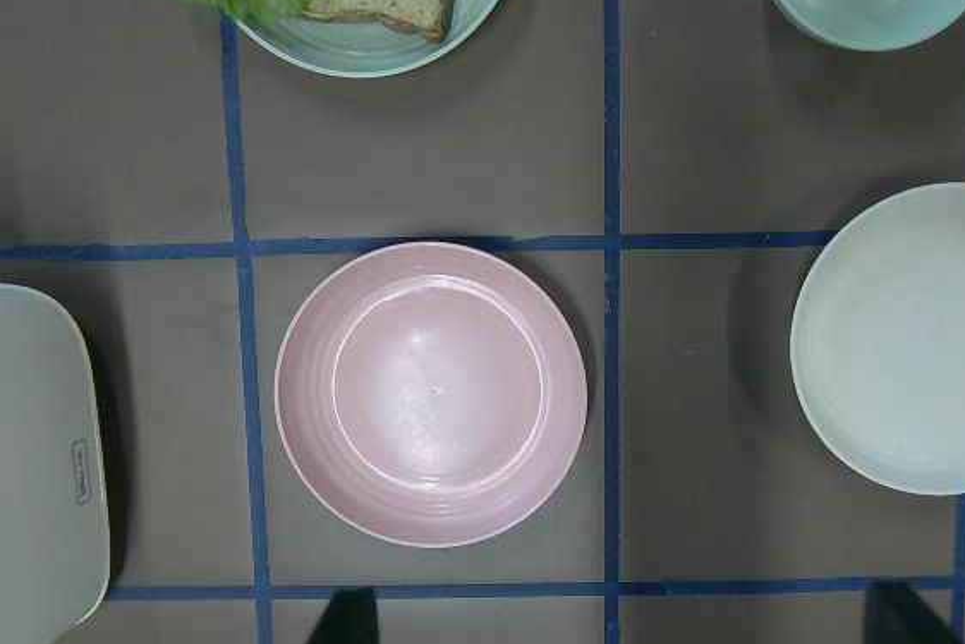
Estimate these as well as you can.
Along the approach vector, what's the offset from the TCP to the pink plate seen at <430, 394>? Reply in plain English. Projected onto the approach axis, the distance from the fingertips to the pink plate seen at <430, 394> comes to 377 millimetres.
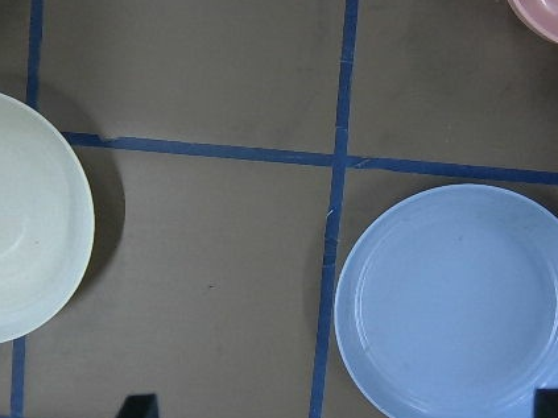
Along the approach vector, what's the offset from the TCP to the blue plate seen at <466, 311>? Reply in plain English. Projected onto the approach axis, the distance from the fingertips to the blue plate seen at <466, 311> comes to 325 millimetres.
